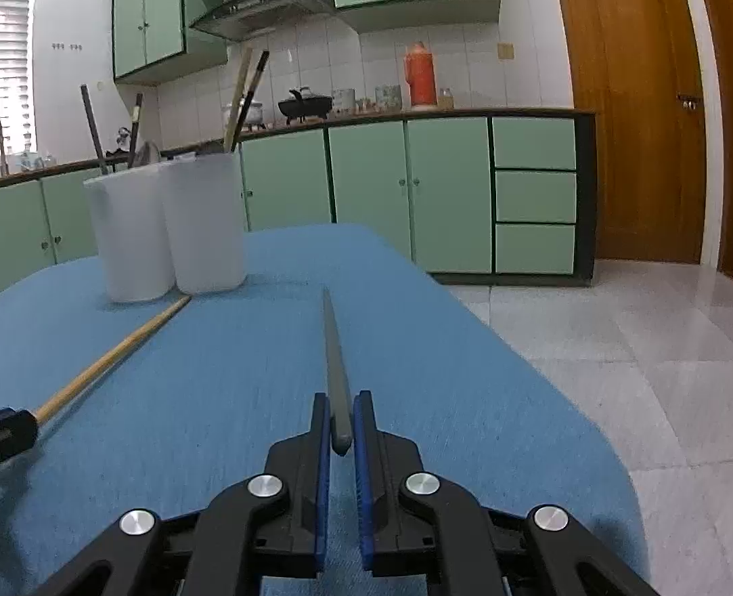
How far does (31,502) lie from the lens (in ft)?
0.365

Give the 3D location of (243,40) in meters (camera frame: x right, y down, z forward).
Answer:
(-0.766, -1.667, 2.239)

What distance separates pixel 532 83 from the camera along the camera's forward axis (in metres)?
1.922

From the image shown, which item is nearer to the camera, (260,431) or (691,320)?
(260,431)

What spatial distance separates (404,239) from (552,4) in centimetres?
162.4

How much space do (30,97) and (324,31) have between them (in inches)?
68.77

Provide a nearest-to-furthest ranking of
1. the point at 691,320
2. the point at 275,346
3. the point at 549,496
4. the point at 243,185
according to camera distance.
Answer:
the point at 549,496, the point at 275,346, the point at 691,320, the point at 243,185

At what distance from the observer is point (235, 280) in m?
0.364

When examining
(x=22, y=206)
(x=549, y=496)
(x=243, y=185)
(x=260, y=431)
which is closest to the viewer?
(x=549, y=496)

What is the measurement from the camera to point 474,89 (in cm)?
202.2

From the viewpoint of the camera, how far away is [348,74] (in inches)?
85.22

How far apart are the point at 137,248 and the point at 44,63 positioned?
2361mm

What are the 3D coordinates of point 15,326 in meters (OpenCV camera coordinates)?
(-0.347, 0.028, 0.304)

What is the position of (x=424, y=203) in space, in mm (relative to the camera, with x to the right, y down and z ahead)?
(257, -412, 1785)

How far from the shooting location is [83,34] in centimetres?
173.8

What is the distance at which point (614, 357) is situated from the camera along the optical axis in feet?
3.730

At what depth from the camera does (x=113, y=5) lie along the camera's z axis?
1.867 metres

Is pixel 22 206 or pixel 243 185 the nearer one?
pixel 22 206

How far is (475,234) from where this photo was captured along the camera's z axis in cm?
177.5

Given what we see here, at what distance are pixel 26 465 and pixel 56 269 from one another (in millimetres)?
557

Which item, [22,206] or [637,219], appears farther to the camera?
[637,219]

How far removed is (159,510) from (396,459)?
0.309 feet

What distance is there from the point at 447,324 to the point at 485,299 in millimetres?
1501
